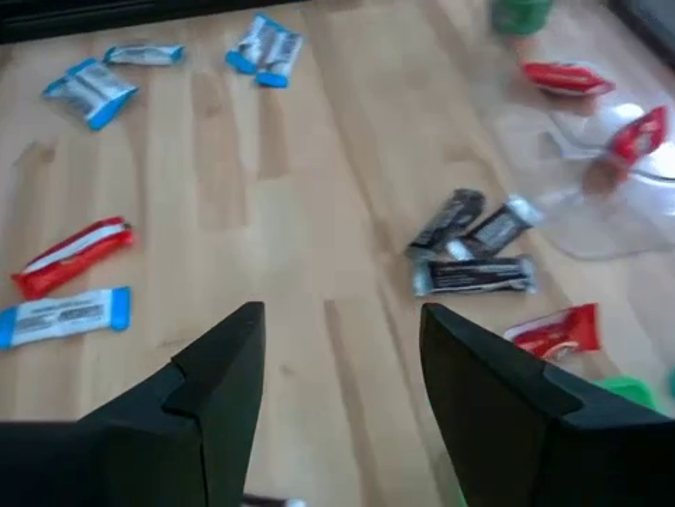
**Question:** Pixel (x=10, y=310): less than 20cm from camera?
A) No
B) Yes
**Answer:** A

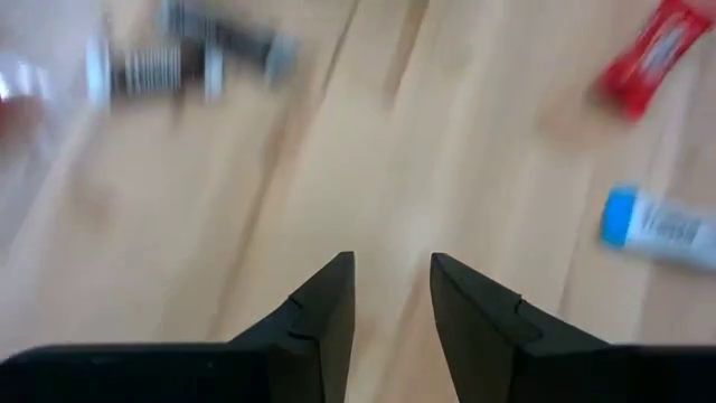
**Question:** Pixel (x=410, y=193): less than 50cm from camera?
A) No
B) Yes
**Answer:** B

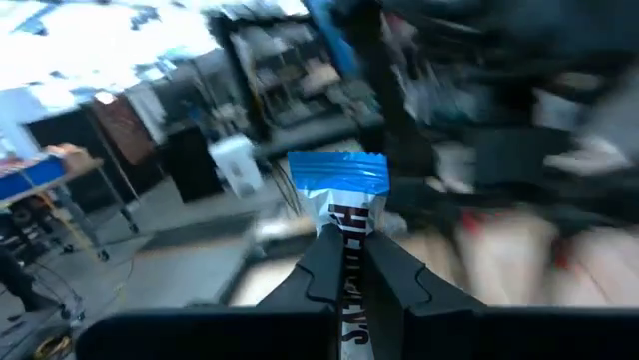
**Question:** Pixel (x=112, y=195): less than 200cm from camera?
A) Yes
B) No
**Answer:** B

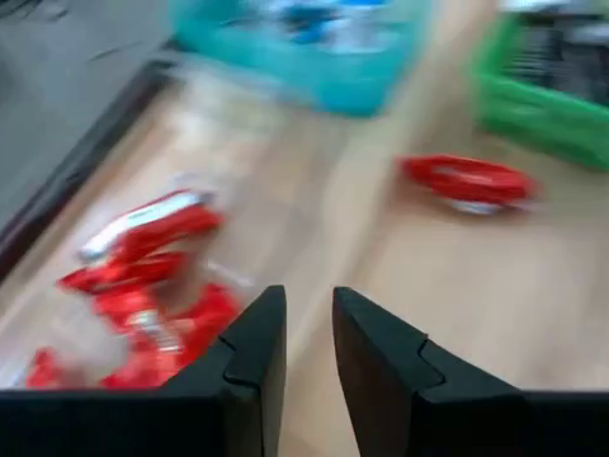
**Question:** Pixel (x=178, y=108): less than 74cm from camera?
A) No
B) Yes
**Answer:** B

